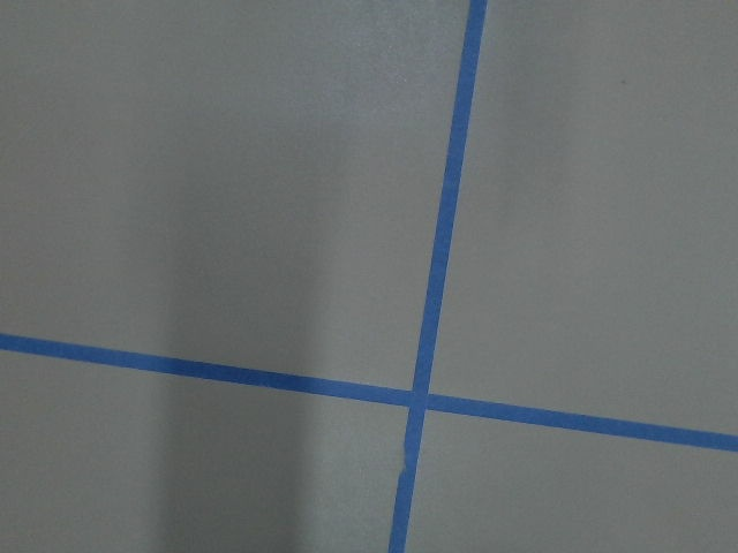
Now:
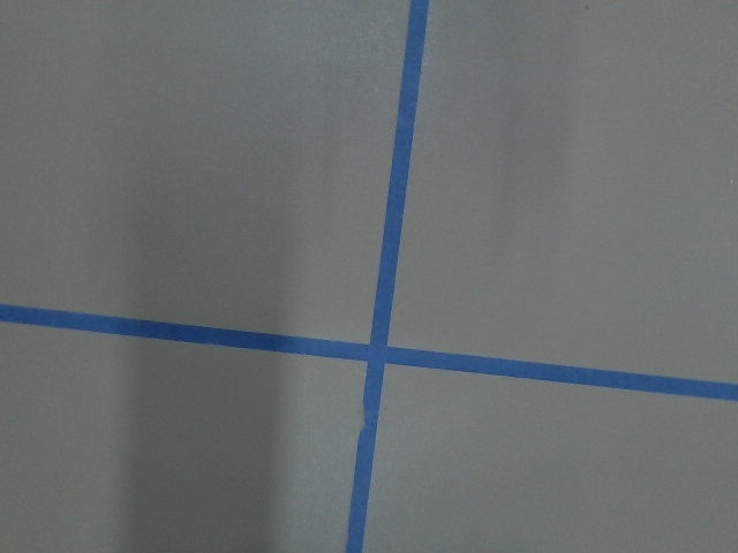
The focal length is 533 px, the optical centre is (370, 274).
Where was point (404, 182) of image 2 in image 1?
[448, 240]
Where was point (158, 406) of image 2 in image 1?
[210, 443]
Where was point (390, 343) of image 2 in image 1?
[431, 391]
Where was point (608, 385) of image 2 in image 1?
[636, 436]
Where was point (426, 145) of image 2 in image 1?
[469, 206]
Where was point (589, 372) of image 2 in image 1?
[619, 423]
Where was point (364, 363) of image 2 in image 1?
[406, 408]
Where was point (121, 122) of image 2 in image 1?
[187, 178]
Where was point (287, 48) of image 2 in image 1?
[343, 114]
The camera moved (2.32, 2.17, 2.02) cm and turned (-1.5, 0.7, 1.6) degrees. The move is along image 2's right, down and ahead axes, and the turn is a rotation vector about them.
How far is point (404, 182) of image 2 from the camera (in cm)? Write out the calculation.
Same point in image 1: (448, 240)
Lens distortion: small
With the camera's turn undone = (448, 240) rotated by (1.5, -0.7, -1.6) degrees = (440, 224)
Shift in y = 224 - 182 = 42 px
Pixels from centre = 224 - 274 = -50 px
Depth = (focal length × move down - pixels from centre × move ahead) / shift = (533 × 2.17 - (-50) × 2.02) / 42 = (1156.61 - (-101)) / 42 = 1257.61 / 42 = 29.9 cm
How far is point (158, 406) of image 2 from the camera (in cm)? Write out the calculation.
Same point in image 1: (210, 443)
Lens distortion: small
With the camera's turn undone = (210, 443) rotated by (1.5, -0.7, -1.6) degrees = (209, 433)
Shift in x = 209 - 158 = 51 px
Pixels from centre = 209 - 370 = -161 px
Depth = (focal length × move right - pixels from centre × move ahead) / shift = (533 × 2.32 - (-161) × 2.02) / 51 = (1236.56 - (-325.22)) / 51 = 1561.78 / 51 = 30.6 cm
